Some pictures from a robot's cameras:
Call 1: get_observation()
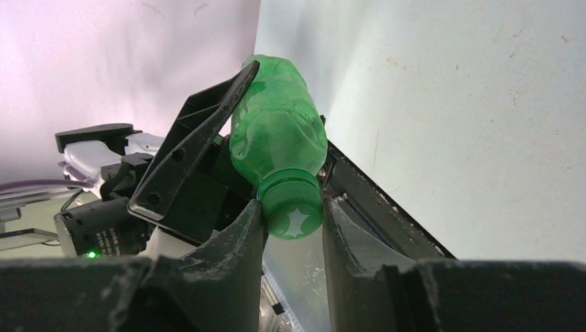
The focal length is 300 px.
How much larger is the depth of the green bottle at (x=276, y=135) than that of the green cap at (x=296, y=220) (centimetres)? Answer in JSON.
{"result_cm": 3.0}

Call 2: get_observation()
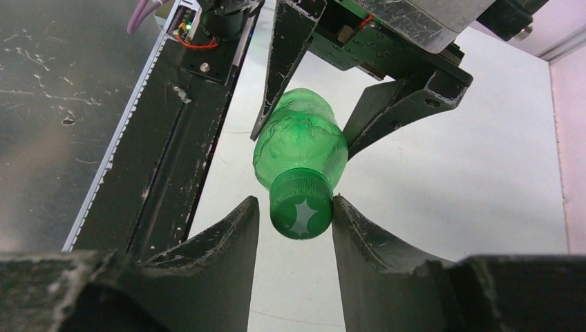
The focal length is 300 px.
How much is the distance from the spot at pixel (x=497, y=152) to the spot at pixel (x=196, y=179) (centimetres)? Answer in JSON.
{"result_cm": 58.6}

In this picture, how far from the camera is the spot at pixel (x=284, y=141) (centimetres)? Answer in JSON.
{"result_cm": 16.8}

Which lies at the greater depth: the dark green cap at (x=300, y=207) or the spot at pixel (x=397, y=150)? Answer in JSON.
{"result": "spot at pixel (x=397, y=150)"}

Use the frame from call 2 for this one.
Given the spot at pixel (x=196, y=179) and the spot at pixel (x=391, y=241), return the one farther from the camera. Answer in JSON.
{"result": "spot at pixel (x=196, y=179)"}

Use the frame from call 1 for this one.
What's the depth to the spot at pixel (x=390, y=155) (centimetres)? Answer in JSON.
{"result_cm": 41.6}

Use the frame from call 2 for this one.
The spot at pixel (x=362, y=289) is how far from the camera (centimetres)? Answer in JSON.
{"result_cm": 7.4}

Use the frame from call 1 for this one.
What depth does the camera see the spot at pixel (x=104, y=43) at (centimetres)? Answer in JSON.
{"result_cm": 58.5}

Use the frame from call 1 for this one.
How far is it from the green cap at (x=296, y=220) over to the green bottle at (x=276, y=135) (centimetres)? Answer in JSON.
{"result_cm": 5.3}

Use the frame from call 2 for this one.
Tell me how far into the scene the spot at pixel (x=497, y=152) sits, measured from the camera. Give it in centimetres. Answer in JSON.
{"result_cm": 60.4}

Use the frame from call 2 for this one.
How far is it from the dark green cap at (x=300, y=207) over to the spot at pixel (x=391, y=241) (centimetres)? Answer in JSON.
{"result_cm": 5.4}

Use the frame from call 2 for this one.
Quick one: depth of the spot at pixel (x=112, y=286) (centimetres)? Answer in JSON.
{"result_cm": 3.9}

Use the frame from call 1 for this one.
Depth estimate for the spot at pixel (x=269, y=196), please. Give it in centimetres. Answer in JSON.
{"result_cm": 13.9}

